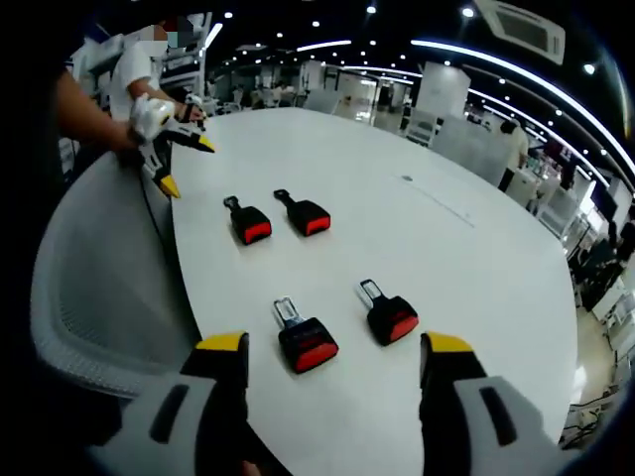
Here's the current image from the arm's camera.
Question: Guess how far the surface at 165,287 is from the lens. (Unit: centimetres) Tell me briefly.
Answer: Roughly 23.4 centimetres.

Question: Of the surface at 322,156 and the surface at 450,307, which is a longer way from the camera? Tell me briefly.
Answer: Looks like the surface at 322,156.

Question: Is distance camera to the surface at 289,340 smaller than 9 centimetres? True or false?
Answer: false

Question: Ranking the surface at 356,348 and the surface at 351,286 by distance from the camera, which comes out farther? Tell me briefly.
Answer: I'd go with the surface at 351,286.

